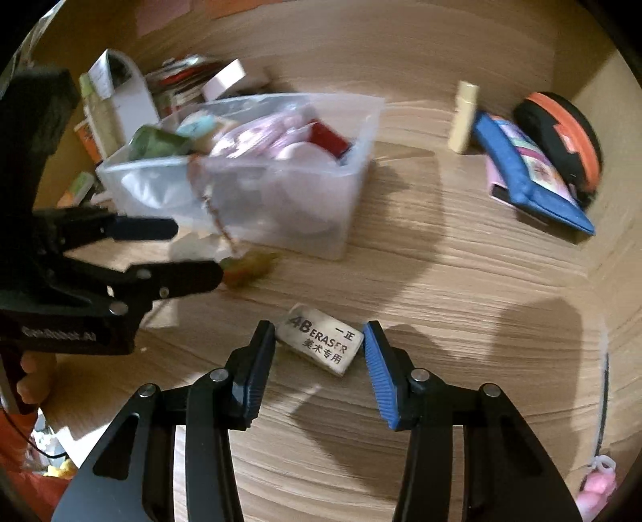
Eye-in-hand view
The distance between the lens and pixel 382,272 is 6.3 inches.
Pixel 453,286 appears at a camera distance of 5.9 inches.
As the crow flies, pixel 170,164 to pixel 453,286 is 8.2 inches.
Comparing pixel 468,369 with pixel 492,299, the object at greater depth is pixel 492,299.
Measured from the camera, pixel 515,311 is 5.2 inches away.
